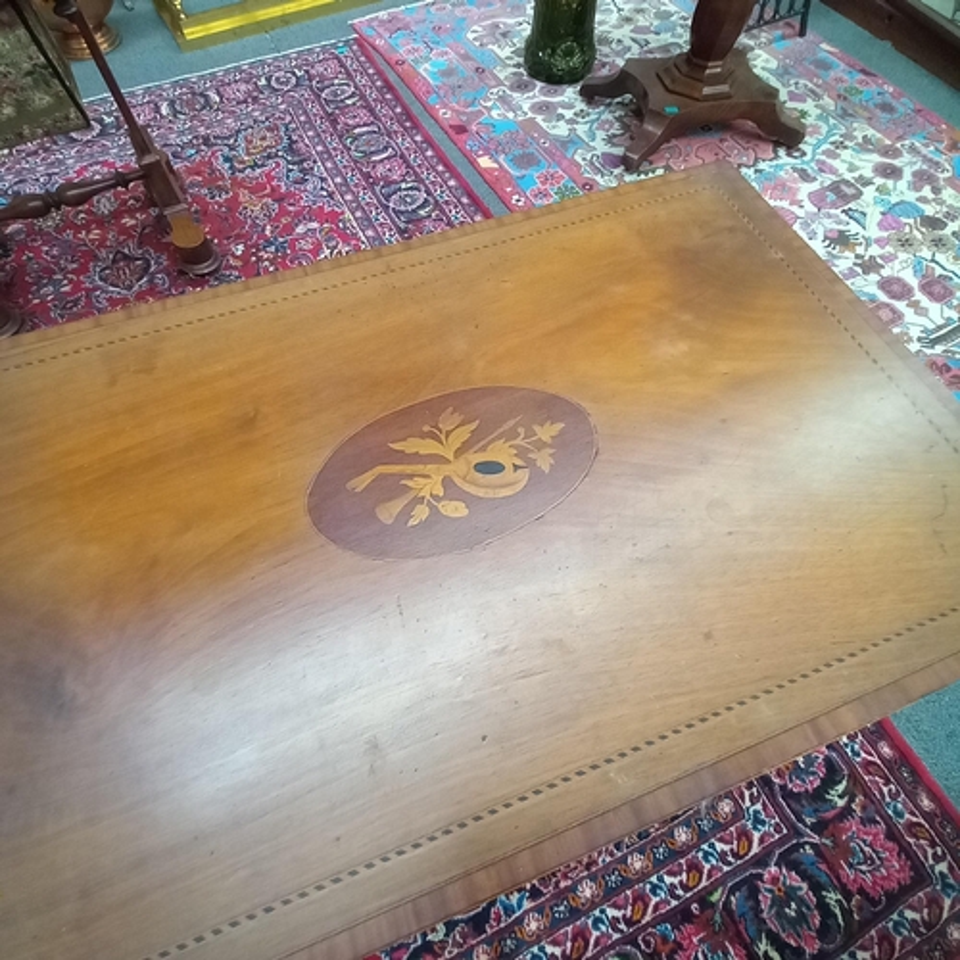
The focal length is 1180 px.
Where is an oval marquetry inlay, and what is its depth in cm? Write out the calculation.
Position in the image: (454, 471)
Edges: (312, 513), (592, 429)
Size in the image = sqrt((592 - 312)^2 + (513 - 429)^2) = 292 px
Actual size ≈ 32.7 cm
Depth = focal length * actual size / size in the image = 1180 * 32.7 / 292 = 132.1 cm
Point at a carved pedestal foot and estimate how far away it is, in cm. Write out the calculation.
Position in the image: (690, 110)
Edges: (580, 91), (799, 120)
Size in the image = sqrt((799 - 580)^2 + (120 - 91)^2) = 221 px
Actual size ≈ 41.2 cm
Depth = focal length * actual size / size in the image = 1180 * 41.2 / 221 = 220.0 cm
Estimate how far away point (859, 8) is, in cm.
255.9
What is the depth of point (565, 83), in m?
2.397
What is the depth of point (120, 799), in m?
1.139
